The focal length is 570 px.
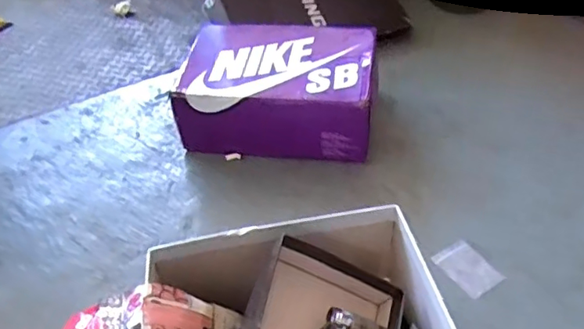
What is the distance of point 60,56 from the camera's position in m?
1.19

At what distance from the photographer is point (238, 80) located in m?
0.91

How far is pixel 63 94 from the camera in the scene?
109.5 centimetres

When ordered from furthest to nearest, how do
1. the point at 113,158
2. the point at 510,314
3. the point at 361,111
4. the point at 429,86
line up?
1. the point at 429,86
2. the point at 113,158
3. the point at 361,111
4. the point at 510,314

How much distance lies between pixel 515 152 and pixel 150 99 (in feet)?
2.16

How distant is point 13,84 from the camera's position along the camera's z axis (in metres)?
1.13

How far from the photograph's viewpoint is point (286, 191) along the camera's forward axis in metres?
0.90

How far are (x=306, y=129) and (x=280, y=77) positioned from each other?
96mm

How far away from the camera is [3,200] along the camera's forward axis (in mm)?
891

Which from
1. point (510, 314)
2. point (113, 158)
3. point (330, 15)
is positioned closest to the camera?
point (510, 314)

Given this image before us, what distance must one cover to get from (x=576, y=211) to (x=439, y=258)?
0.25m

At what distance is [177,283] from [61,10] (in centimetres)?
97.1

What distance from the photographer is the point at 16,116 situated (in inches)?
41.89

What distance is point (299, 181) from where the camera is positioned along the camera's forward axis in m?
0.92

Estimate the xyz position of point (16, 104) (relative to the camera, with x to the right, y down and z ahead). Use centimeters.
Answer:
(-52.6, -11.4, 108.5)

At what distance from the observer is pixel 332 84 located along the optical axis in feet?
2.91

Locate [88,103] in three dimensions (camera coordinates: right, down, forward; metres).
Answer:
(-0.386, -0.117, 1.079)

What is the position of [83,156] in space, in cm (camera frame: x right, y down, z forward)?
(-35.6, -1.4, 96.8)

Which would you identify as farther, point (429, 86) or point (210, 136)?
point (429, 86)

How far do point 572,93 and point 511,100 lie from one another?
4.61 inches

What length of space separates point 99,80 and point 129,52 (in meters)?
0.11

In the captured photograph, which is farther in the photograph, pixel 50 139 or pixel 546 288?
pixel 50 139

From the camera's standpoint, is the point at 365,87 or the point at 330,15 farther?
the point at 330,15
